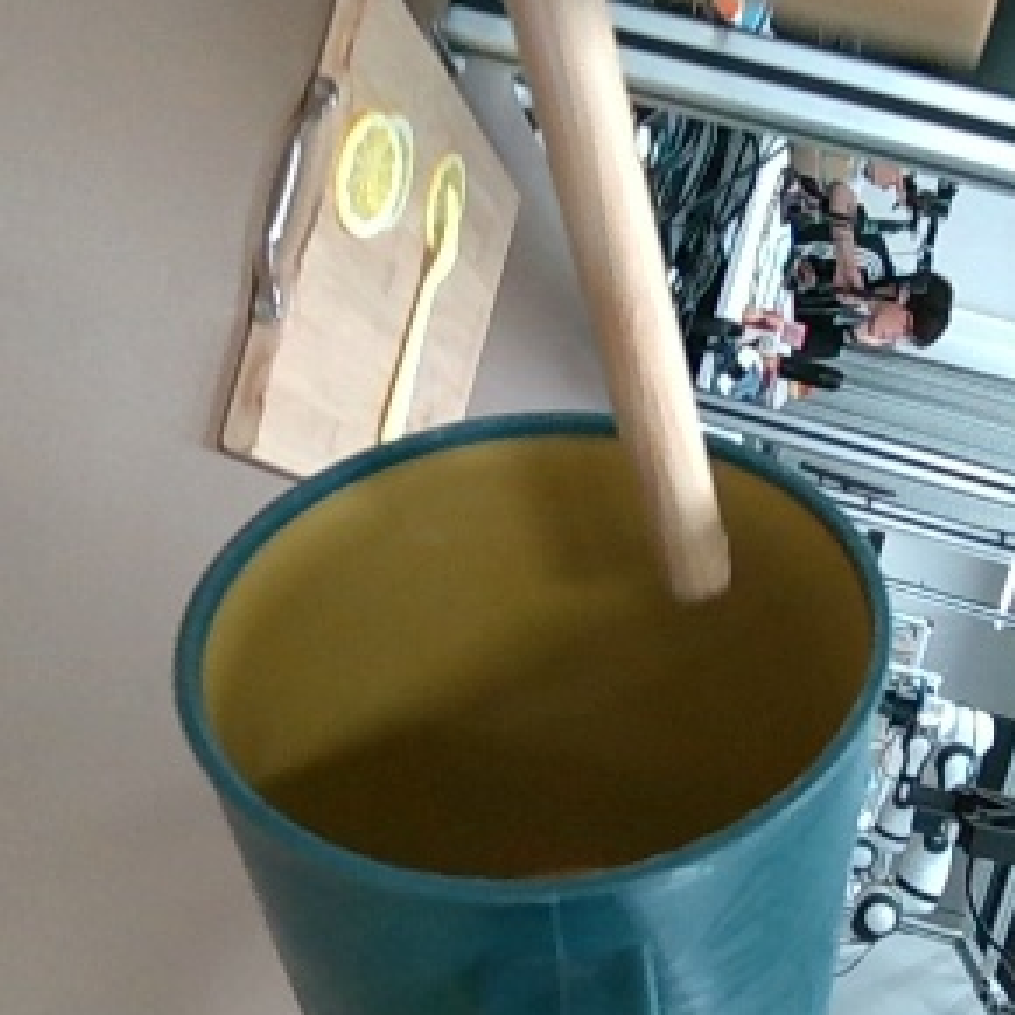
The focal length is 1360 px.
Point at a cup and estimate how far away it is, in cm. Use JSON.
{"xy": [544, 803], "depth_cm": 21.7}
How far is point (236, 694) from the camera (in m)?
0.16
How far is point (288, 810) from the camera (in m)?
0.18
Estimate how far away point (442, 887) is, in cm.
12.7
